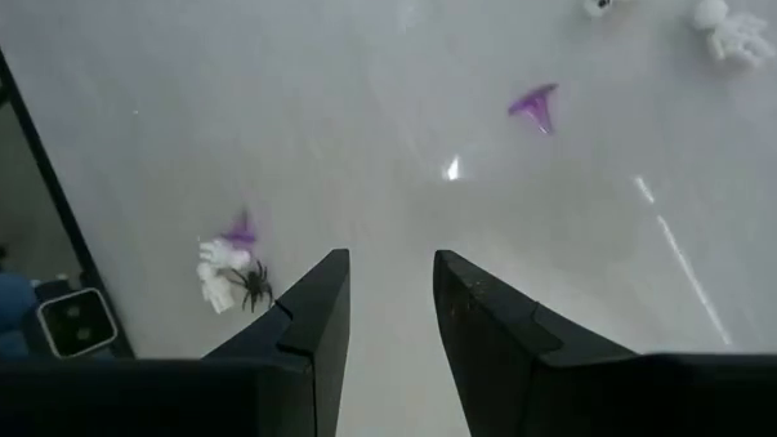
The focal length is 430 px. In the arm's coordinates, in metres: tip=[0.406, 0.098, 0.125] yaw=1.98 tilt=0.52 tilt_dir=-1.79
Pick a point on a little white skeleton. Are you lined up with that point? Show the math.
Little white skeleton: at (738, 44)
Where the gripper would land: (483, 227)
Offset right in the image ~ 0.099 m
Offset up in the image ~ 0.080 m
Image right, in the arm's axes = (cos(yaw), sin(yaw)) = (cos(1.98), sin(1.98)) = (-0.398, 0.917)
Image up, in the arm's axes = (-sin(yaw), cos(yaw)) = (-0.917, -0.398)
Move = offset right * image right + offset up * image up = 0.099 * (-0.398, 0.917) + 0.080 * (-0.917, -0.398) = (-0.113, 0.059) m
Goal = tip + move = (0.406, 0.098) + (-0.113, 0.059) = (0.293, 0.157) m
Length of the move = sqrt((-0.113)**2 + 0.059**2) = 0.127 m
Lined up (within 0.02 m)? 0.127 >= 0.02, so no
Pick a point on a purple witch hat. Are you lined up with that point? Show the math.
Purple witch hat: at (532, 103)
Where the gripper would land: (483, 227)
Offset right in the image ~ 0.021 m
Offset up in the image ~ 0.062 m
Image right, in the arm's axes = (cos(yaw), sin(yaw)) = (cos(1.98), sin(1.98)) = (-0.398, 0.917)
Image up, in the arm's axes = (-sin(yaw), cos(yaw)) = (-0.917, -0.398)
Move = offset right * image right + offset up * image up = 0.021 * (-0.398, 0.917) + 0.062 * (-0.917, -0.398) = (-0.065, -0.005) m
Goal = tip + move = (0.406, 0.098) + (-0.065, -0.005) = (0.341, 0.093) m
Length of the move = sqrt((-0.065)**2 + (-0.005)**2) = 0.065 m
Lined up (within 0.02 m)? 0.065 >= 0.02, so no
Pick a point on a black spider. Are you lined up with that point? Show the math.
Black spider: at (254, 282)
Where the gripper would land: (483, 227)
Offset right in the image ~ -0.143 m
Offset up in the image ~ -0.043 m
Image right, in the arm's axes = (cos(yaw), sin(yaw)) = (cos(1.98), sin(1.98)) = (-0.398, 0.917)
Image up, in the arm's axes = (-sin(yaw), cos(yaw)) = (-0.917, -0.398)
Move = offset right * image right + offset up * image up = -0.143 * (-0.398, 0.917) + (-0.043) * (-0.917, -0.398) = (0.096, -0.114) m
Goal = tip + move = (0.406, 0.098) + (0.096, -0.114) = (0.502, -0.016) m
Length of the move = sqrt(0.096**2 + (-0.114)**2) = 0.149 m
Lined up (within 0.02 m)? 0.149 >= 0.02, so no
